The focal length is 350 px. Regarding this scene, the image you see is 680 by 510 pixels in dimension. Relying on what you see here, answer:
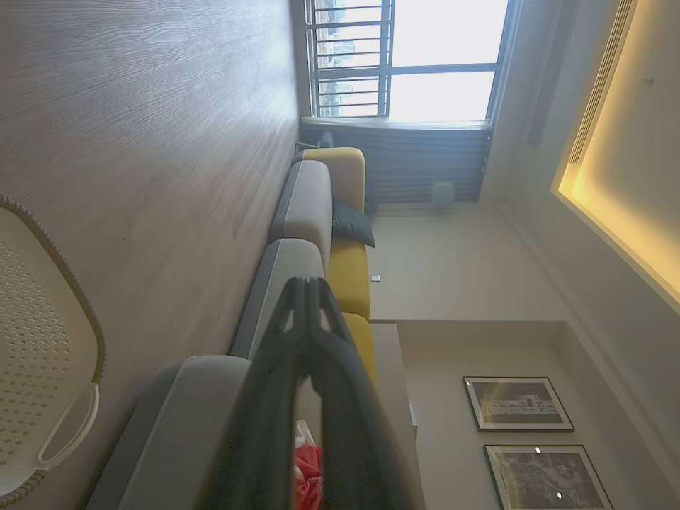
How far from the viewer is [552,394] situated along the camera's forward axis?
9.009ft

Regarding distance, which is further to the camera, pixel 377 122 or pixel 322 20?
pixel 377 122

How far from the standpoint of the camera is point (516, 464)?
2.324 m

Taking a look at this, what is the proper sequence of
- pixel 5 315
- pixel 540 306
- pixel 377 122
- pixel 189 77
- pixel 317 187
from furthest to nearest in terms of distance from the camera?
pixel 377 122, pixel 540 306, pixel 317 187, pixel 189 77, pixel 5 315

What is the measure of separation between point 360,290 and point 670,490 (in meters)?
2.102

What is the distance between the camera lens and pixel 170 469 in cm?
59.4

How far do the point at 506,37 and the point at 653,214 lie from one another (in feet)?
7.633

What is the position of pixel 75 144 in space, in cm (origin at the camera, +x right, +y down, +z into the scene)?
(-49.2, -20.6, 59.3)

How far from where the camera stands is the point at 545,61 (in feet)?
11.953

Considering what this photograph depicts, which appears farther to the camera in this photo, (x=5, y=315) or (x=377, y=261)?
(x=377, y=261)

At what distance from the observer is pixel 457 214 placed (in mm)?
4246

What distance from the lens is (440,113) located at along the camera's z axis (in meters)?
4.299

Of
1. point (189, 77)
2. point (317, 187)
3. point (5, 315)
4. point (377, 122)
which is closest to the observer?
point (5, 315)

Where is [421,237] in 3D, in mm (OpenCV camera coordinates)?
(850, -187, 3740)

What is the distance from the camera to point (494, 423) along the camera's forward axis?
2526mm

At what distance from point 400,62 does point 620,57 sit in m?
2.009

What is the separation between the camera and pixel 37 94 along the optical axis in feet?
1.666

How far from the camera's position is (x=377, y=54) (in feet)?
12.217

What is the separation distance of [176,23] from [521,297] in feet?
10.243

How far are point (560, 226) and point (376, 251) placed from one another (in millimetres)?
1801

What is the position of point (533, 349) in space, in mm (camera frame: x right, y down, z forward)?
(1639, 804, 3049)

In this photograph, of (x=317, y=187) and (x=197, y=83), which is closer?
(x=197, y=83)

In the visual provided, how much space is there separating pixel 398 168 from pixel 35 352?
3972mm
